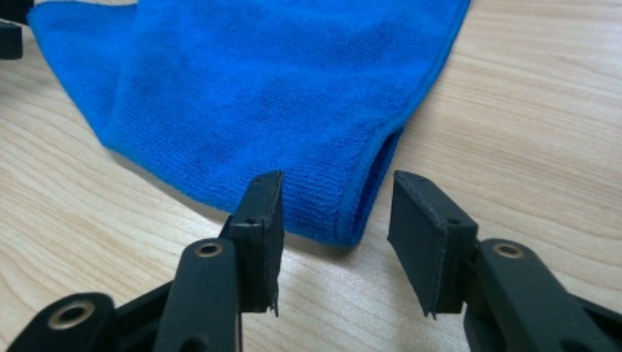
Looking at pixel (407, 107) and pixel (295, 289), what sits nearer the lens is pixel (295, 289).
Pixel (317, 188) appears at a camera distance of 0.115 meters.
From the camera's viewpoint, the closer of pixel (310, 279) and pixel (429, 307) is pixel (429, 307).
Straight-line distance, pixel (317, 188) to pixel (429, 307): 0.055 meters.
Pixel (459, 209) lies at roughly 0.074 meters from the camera.
